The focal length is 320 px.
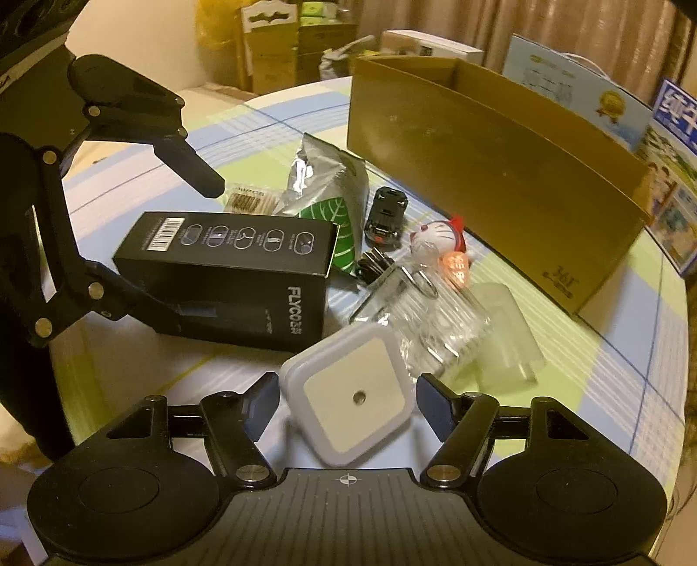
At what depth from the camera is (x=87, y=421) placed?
161 millimetres

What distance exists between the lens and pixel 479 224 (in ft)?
0.97

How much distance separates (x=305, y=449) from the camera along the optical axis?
177 mm

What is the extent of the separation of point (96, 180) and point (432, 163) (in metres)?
0.43

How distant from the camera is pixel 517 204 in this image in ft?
0.82

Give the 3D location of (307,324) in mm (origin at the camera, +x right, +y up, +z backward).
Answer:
(-23, -13, -186)

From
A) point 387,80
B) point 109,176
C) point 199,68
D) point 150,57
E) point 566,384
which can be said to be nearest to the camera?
point 566,384

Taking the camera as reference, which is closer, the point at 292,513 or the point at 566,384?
the point at 292,513

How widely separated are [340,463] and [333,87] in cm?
64.8

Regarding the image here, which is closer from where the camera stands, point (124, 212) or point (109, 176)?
point (124, 212)

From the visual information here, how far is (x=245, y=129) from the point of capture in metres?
0.42

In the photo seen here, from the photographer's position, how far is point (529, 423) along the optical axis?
7.5cm

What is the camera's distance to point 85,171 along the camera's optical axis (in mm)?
342

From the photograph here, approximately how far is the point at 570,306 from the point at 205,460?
12.30 inches

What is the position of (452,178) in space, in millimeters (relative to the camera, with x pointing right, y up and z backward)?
(102, 119, -291)

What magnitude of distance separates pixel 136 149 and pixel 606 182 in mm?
565

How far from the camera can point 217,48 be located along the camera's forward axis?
114.9 cm

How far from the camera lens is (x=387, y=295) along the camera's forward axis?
20.4cm

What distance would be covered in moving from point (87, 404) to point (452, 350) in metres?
0.25

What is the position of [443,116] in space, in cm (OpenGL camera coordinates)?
(8.8, 16.9, -25.6)

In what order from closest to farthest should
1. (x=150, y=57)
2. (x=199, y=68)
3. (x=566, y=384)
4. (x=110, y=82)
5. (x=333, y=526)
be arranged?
(x=333, y=526) → (x=110, y=82) → (x=566, y=384) → (x=150, y=57) → (x=199, y=68)

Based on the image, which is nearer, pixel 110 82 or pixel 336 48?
pixel 110 82

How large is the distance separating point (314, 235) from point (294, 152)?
0.27 m
